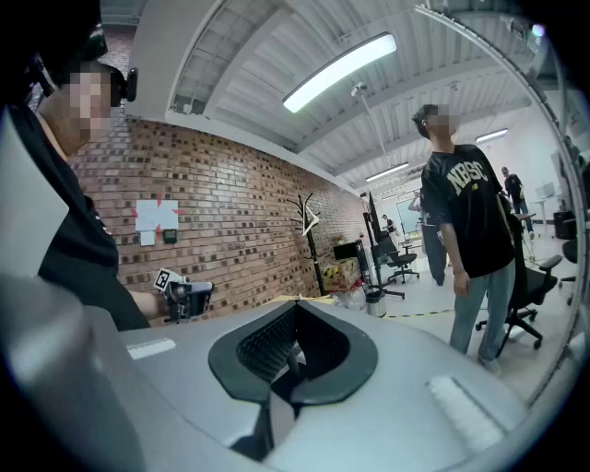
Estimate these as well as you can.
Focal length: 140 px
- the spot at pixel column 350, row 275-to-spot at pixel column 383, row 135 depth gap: 0.5 m
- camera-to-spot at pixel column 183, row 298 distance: 0.3 m
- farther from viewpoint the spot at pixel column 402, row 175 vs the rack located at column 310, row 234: the spot at pixel column 402, row 175
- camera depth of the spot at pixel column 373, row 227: 1.8 m
